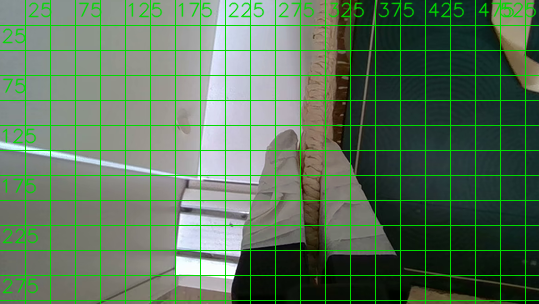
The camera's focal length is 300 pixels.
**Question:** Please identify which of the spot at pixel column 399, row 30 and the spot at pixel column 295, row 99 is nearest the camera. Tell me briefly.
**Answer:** the spot at pixel column 399, row 30

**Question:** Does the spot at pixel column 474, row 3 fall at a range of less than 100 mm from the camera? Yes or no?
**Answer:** no

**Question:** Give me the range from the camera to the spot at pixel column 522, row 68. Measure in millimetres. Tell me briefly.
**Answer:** 220 mm.

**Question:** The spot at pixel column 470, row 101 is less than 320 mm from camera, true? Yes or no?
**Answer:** yes

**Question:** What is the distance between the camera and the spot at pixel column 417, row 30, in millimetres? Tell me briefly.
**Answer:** Looks like 234 mm.

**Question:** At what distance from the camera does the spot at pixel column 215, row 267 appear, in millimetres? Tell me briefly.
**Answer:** 265 mm or so.

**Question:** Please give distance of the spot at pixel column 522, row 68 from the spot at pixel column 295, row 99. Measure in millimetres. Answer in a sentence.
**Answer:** That's roughly 180 mm.

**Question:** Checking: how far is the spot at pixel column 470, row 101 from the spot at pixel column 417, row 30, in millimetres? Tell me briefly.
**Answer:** Close to 69 mm.

